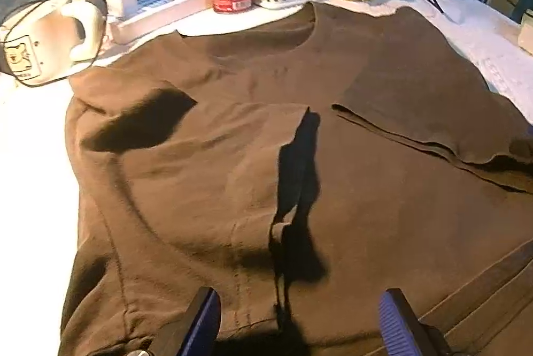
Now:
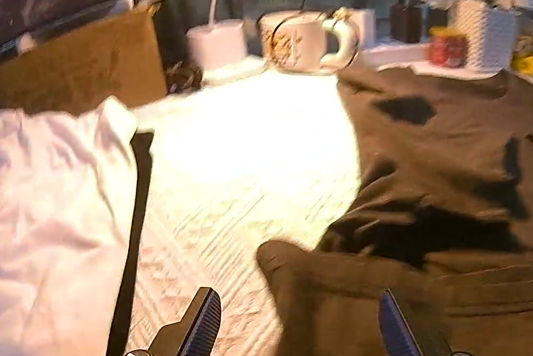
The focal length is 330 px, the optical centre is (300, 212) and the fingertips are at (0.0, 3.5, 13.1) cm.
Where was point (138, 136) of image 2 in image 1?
out of view
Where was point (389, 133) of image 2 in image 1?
[109, 180]
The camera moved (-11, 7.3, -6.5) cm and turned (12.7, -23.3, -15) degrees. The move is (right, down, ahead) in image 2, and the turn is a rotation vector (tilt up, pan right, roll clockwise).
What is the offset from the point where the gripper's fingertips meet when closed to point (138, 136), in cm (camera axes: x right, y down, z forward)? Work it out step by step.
Match in image 1: out of view, so can't triangulate
Estimated depth ≈ 30.5 cm
Right of the camera ≈ -16.7 cm
Down from the camera ≈ -7.8 cm
From the fingertips = (right, down, depth) − fingertips = (-16.7, -7.8, 30.5) − (0.0, 3.5, 13.1) = (-16.7, -11.3, 17.4) cm
Between the fingers? no
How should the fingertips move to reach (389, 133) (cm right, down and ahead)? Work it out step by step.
Match in image 1: (109, 180)
Lens distortion: too large to triangulate
Estimated depth ≈ 26.5 cm
Right of the camera ≈ 7.6 cm
Down from the camera ≈ -6.6 cm
From the fingertips = (right, down, depth) − fingertips = (7.6, -6.6, 26.5) − (0.0, 3.5, 13.1) = (7.6, -10.1, 13.4) cm
Between the fingers? no
